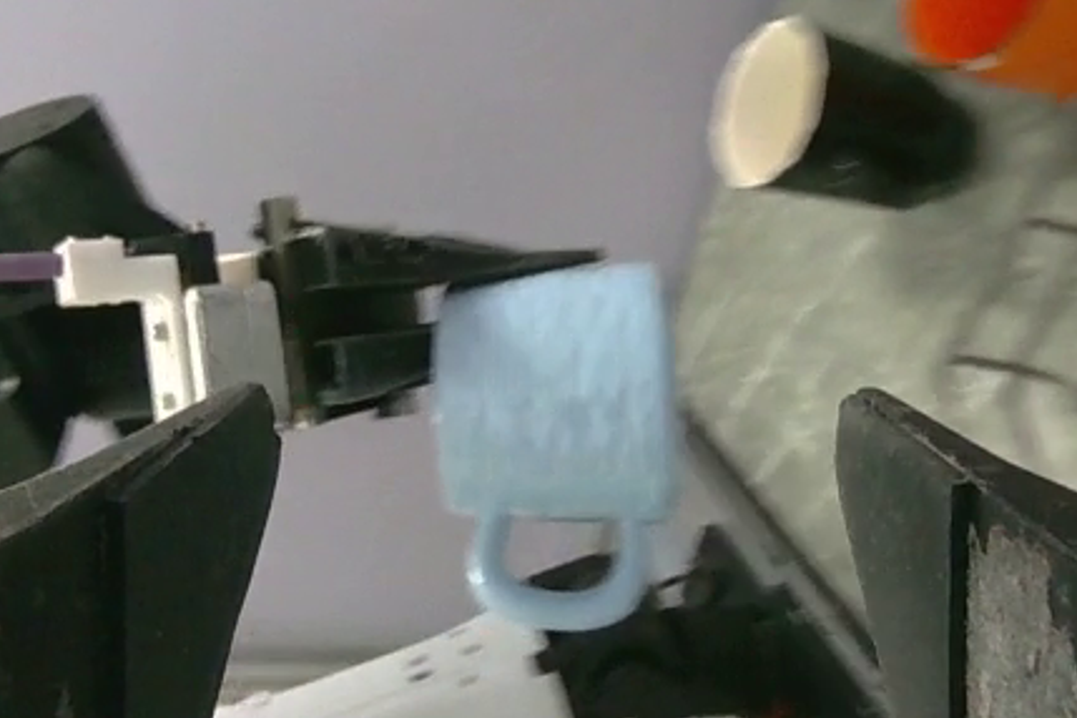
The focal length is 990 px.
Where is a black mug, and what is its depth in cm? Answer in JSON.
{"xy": [822, 116], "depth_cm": 44.9}
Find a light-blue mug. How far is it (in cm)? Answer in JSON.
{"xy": [556, 362], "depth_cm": 34.3}
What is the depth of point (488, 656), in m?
0.518
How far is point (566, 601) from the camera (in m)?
0.352
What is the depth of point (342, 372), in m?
0.331
